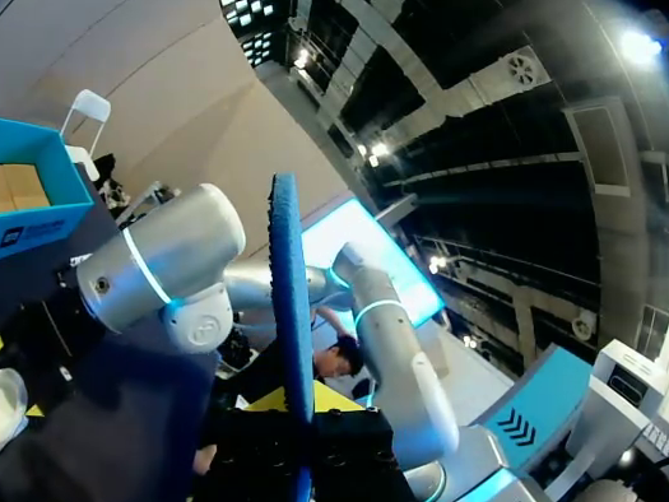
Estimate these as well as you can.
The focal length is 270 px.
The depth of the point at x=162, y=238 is 0.23m.
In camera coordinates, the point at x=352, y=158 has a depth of 7.65m.
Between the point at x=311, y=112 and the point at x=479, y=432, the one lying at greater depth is the point at x=311, y=112.
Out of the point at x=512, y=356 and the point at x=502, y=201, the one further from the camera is the point at x=512, y=356.
